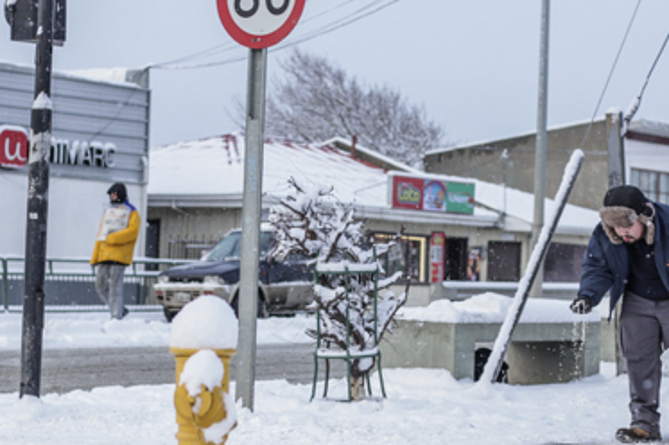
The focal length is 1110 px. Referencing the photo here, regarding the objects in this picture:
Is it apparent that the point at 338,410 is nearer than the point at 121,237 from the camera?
Yes

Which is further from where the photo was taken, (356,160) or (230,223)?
(356,160)

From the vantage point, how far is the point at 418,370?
9.79m

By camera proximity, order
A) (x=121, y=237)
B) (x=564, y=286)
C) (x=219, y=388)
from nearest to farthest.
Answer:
(x=219, y=388) → (x=121, y=237) → (x=564, y=286)

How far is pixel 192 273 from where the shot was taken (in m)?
18.3

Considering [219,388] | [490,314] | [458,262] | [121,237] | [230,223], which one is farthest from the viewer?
[458,262]

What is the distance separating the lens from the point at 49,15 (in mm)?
7638

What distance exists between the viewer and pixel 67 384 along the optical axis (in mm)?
9949

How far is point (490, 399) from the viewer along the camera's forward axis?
8846mm

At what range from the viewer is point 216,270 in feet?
59.8

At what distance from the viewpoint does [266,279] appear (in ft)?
61.8

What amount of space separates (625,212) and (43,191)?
12.7 ft

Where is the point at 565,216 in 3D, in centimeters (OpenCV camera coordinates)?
(809, -21, 3967)

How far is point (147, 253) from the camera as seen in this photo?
29322 millimetres

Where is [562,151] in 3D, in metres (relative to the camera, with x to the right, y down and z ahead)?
(9.05, -2.81, 45.12)

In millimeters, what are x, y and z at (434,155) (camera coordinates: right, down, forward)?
(4306, -2888, 48395)

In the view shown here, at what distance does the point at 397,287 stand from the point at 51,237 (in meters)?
13.4

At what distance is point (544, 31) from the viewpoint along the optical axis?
975 inches

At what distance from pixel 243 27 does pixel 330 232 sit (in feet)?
6.12

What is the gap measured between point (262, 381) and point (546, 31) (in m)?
16.6

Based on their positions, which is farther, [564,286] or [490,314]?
[564,286]

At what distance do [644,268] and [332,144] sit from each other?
36238 mm

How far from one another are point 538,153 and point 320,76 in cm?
3672
